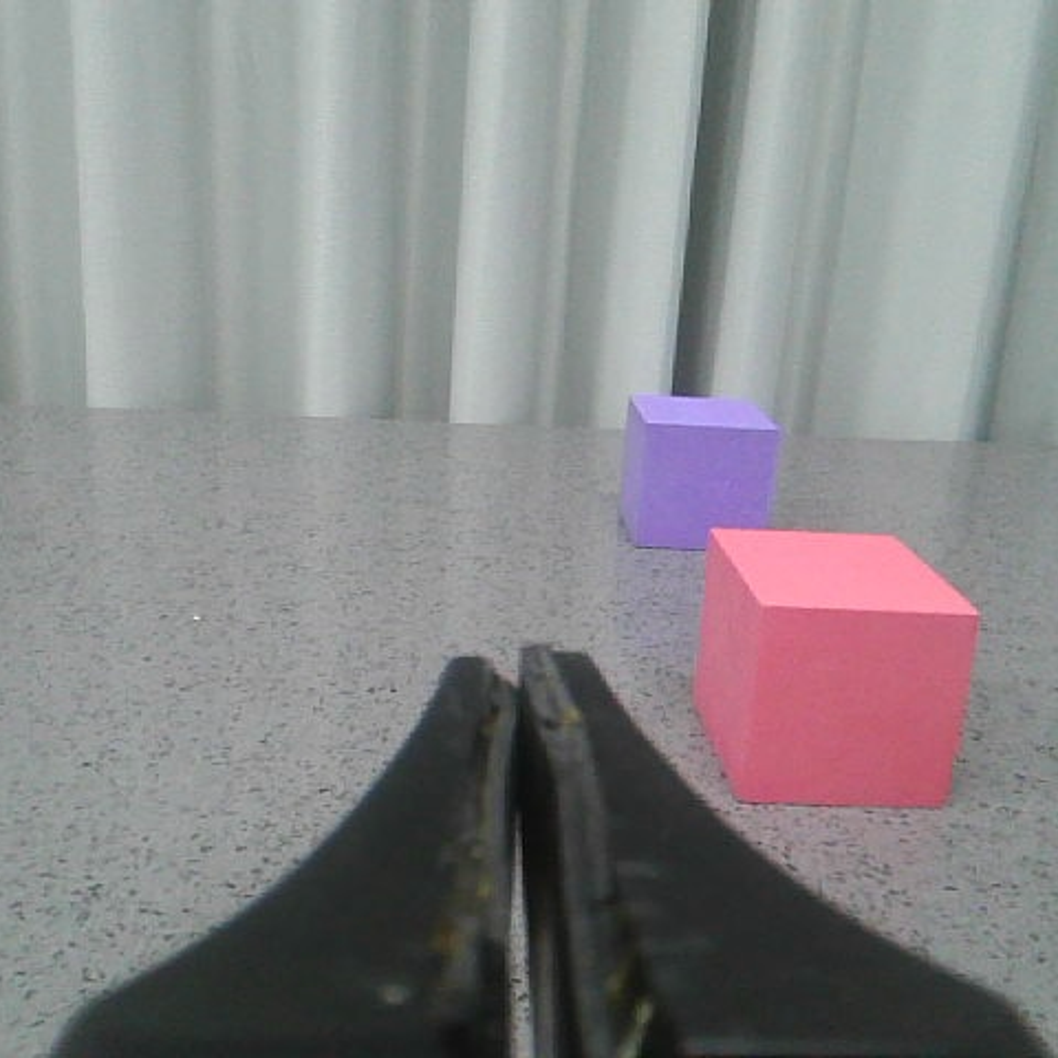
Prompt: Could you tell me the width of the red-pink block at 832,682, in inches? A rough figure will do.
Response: 3

